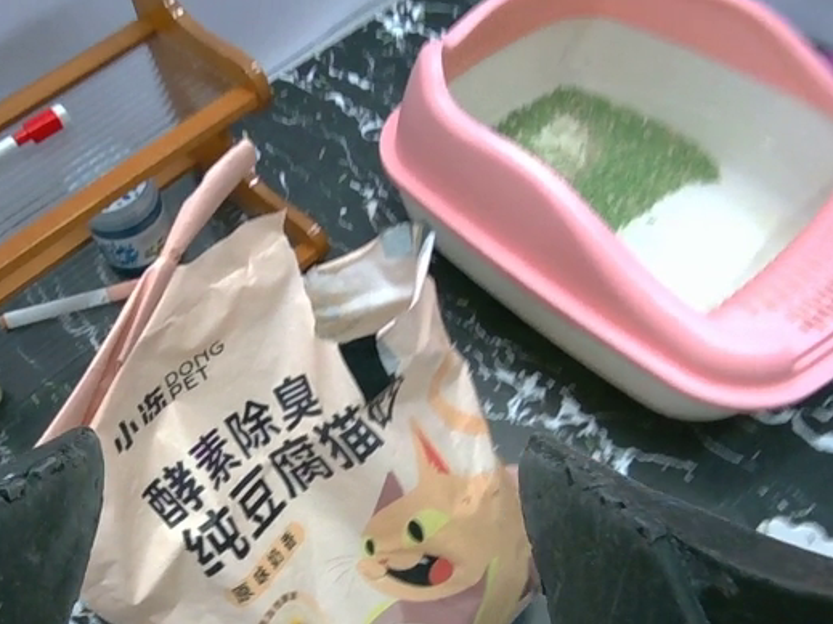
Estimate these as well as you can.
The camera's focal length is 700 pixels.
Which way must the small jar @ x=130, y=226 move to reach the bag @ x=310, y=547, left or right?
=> Right
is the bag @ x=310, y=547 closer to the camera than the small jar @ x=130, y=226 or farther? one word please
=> Closer
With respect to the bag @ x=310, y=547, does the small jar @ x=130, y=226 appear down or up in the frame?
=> Up
